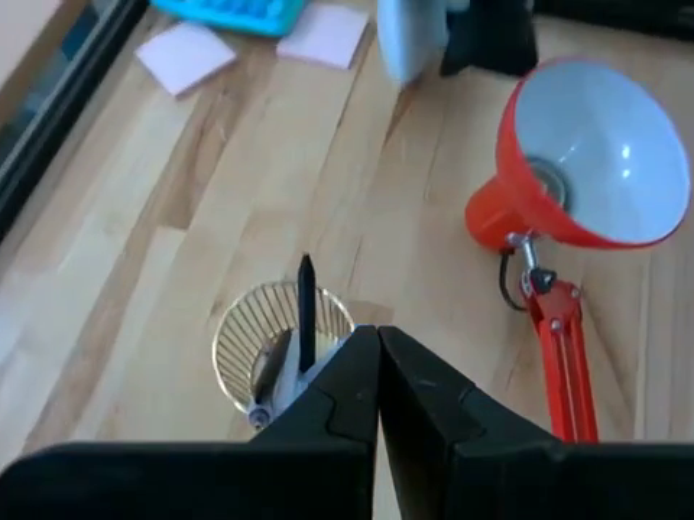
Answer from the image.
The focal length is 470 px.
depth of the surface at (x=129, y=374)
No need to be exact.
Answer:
0.35m.
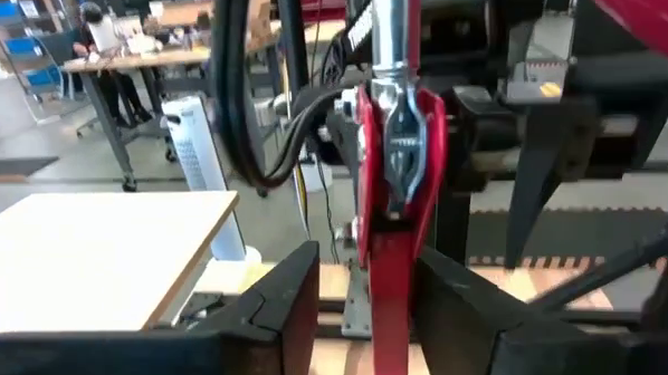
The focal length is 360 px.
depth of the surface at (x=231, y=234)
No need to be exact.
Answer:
1.41m.
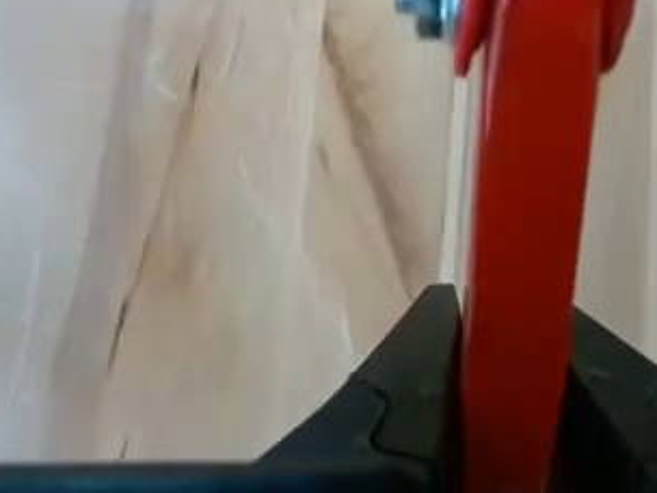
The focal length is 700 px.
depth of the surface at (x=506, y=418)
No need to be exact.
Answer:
0.07m.
